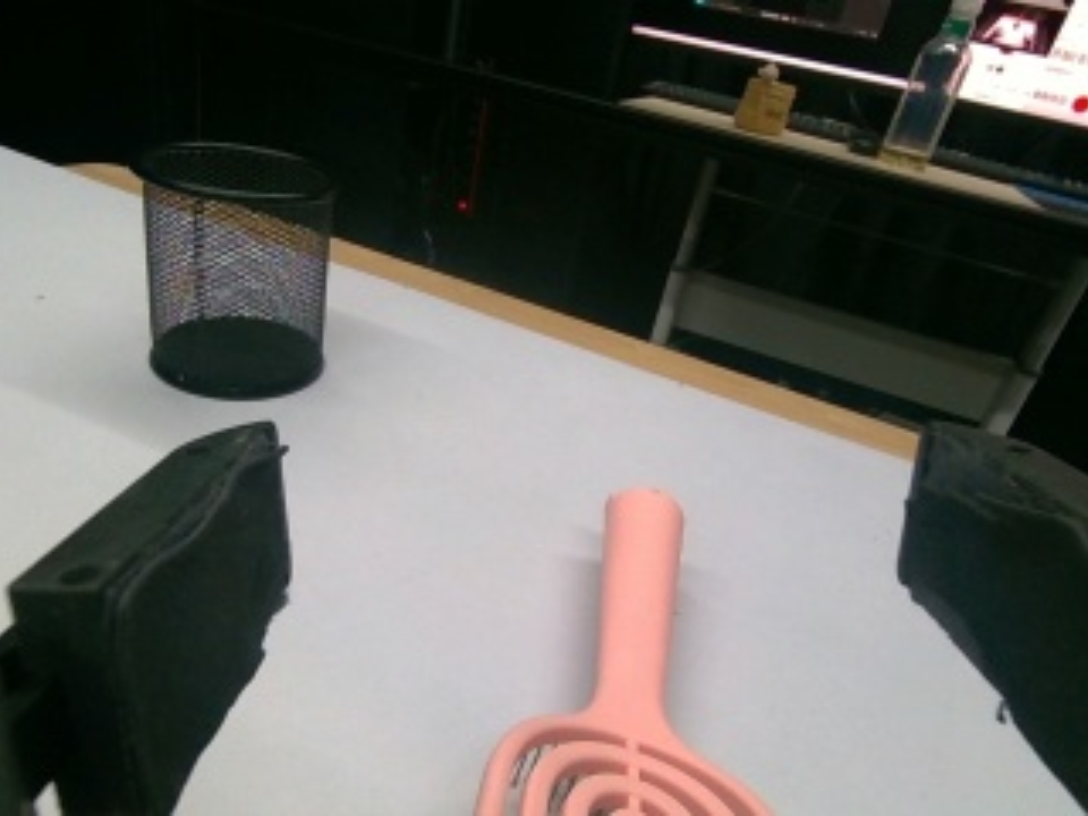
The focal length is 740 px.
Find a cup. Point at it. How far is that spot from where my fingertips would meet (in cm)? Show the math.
Where the fingertips would meet: pixel (590, 450), depth ≈ 11.2 cm
Cup: pixel (236, 195), depth ≈ 29.9 cm
Ahead = object depth - fingertip depth = 29.9 - 11.2 = 18.7 cm
Right of the fingertips ≈ -12.9 cm
Down from the fingertips ≈ -9.3 cm
Straight-line distance = √(ahead² + right² + down²) = √(18.7² + (-12.9)² + (-9.3)²) = 24.5 cm
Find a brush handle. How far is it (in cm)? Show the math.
Location: (640, 511)
Opposite edges: (602, 609), (670, 614)
Size in pixels = √((670 - 602)² + (614 - 609)²) = 68 px
Physical size ≈ 2.1 cm
Distance from the camera = focal length × physical size / size in pixels = 740 × 2.1 / 68 = 22.9 cm
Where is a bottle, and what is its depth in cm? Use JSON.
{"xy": [940, 66], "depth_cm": 114.6}
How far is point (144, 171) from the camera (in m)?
0.306
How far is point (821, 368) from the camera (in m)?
1.765
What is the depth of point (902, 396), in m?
1.708
